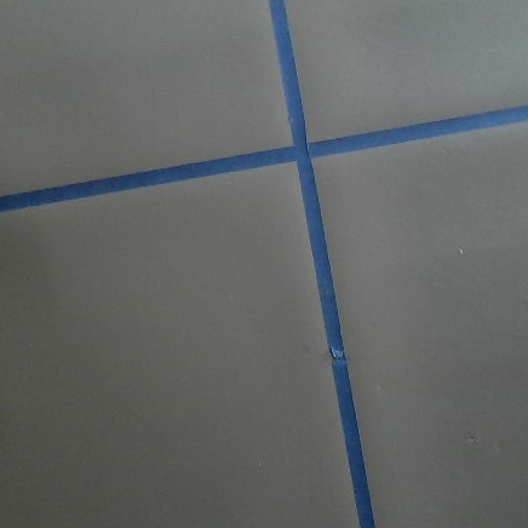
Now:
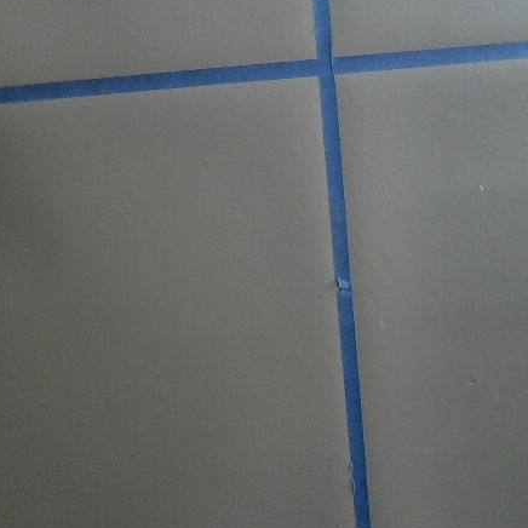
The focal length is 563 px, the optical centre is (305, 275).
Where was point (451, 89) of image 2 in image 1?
[422, 161]
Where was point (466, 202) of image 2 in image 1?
[448, 266]
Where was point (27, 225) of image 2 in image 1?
[32, 323]
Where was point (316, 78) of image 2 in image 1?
[294, 163]
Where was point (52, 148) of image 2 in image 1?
[52, 249]
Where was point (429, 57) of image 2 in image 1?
[398, 134]
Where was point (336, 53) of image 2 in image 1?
[311, 139]
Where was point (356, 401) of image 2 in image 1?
[360, 467]
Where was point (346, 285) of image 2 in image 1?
[340, 354]
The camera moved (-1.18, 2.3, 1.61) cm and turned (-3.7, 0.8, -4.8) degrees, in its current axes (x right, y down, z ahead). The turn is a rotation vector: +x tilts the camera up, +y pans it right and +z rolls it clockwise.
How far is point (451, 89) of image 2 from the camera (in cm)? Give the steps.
Same point in image 1: (422, 161)
Lens distortion: small
Corrected for the turn = (422, 161) rotated by (3.7, -0.8, 4.8) degrees = (426, 133)
Disparity in y = 133 - 89 = 44 px
Pixels from centre = 133 - 275 = -142 px
Depth = (focal length * move down - pixels from centre * move ahead) / disparity = (563 * 2.3 - (-142) * 1.61) / 44 = (1294.9 - (-228.62)) / 44 = 1523.52 / 44 = 34.6 cm
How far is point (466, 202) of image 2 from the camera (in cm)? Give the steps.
Same point in image 1: (448, 266)
Lens distortion: small
Corrected for the turn = (448, 266) rotated by (3.7, -0.8, 4.8) degrees = (442, 241)
Disparity in y = 241 - 202 = 39 px
Pixels from centre = 241 - 275 = -34 px
Depth = (focal length * move down - pixels from centre * move ahead) / disparity = (563 * 2.3 - (-34) * 1.61) / 39 = (1294.9 - (-54.74)) / 39 = 1349.64 / 39 = 34.6 cm
